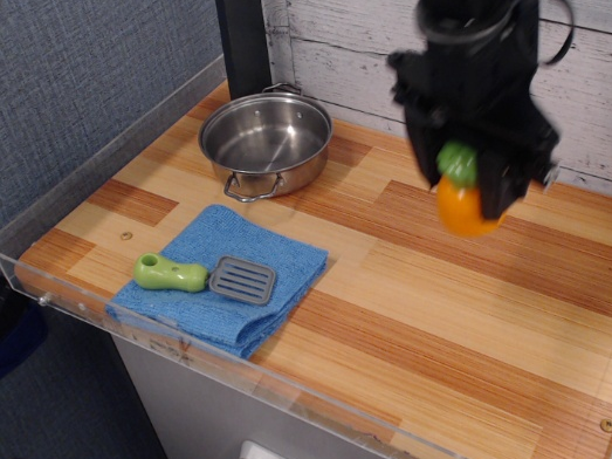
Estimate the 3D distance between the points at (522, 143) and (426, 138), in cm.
5.8
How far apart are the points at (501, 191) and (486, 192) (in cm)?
1.2
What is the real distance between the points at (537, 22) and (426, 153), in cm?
8.8
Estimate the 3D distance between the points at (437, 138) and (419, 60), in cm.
4.2
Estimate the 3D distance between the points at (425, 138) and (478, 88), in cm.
5.8
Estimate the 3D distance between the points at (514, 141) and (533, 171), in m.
0.016
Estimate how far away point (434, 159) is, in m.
0.382
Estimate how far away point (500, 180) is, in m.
0.334
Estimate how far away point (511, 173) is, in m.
0.335
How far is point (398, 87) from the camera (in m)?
0.373
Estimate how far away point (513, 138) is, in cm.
32.7
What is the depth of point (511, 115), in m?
0.321
